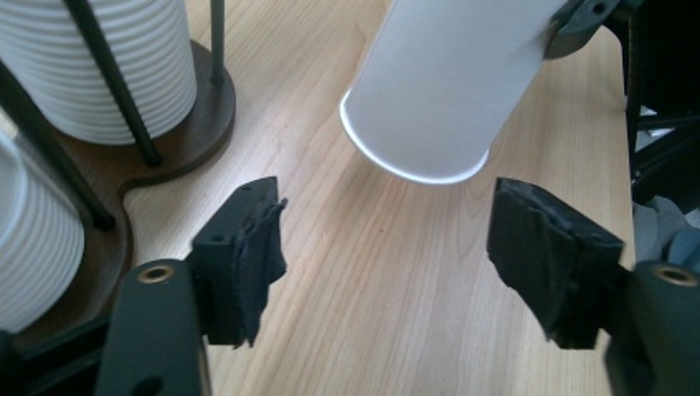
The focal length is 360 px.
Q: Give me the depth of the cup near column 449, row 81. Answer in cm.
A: Looks like 13.0 cm.
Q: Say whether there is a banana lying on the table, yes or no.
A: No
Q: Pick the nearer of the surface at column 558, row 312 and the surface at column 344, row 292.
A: The surface at column 558, row 312 is the nearer one.
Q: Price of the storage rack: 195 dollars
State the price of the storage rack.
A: The storage rack costs 195 dollars.
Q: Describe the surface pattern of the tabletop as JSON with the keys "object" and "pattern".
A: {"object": "tabletop", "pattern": "wood grain"}
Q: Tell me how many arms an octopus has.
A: An octopus has eight arms.
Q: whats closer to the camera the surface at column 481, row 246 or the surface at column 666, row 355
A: The surface at column 666, row 355 is closest.
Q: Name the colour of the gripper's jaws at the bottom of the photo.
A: Black
